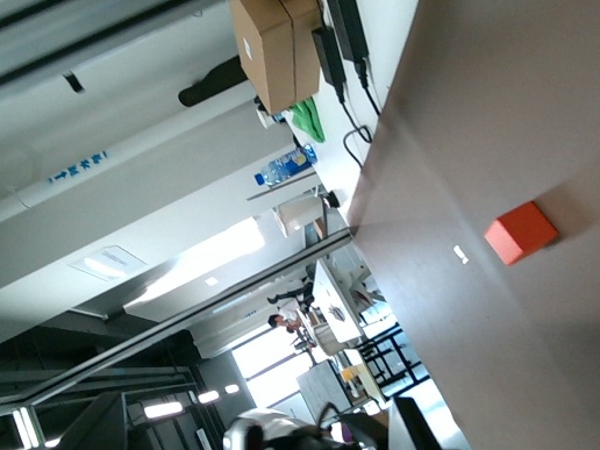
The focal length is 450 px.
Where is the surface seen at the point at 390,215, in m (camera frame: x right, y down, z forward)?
(0.197, -0.019, 0.993)

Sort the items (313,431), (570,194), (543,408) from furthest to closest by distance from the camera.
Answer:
(543,408) > (570,194) > (313,431)

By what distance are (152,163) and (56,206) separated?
0.579 m

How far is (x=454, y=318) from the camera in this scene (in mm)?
925

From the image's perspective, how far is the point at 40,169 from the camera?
2478 millimetres

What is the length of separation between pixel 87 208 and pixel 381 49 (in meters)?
2.235

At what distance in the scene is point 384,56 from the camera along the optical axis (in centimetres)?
68.4

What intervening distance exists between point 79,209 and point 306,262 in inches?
65.69

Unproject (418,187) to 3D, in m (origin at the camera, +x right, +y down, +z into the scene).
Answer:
(0.205, -0.064, 0.790)

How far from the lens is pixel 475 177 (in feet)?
1.979

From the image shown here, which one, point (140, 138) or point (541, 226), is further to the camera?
point (140, 138)

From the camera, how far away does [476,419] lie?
1.104 metres

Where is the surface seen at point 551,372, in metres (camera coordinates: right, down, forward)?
(0.367, 0.216, 0.650)

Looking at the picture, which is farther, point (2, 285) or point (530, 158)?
point (2, 285)

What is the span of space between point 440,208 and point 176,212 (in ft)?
6.963

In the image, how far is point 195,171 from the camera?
2.586 m

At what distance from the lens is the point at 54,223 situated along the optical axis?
96.66 inches

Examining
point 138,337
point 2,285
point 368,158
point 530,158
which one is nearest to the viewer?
point 530,158

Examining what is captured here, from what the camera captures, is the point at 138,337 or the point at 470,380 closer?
the point at 470,380

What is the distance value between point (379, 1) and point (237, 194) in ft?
7.463

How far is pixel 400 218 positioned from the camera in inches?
37.06

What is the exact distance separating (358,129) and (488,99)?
16.29 inches

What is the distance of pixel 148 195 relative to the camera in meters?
2.536
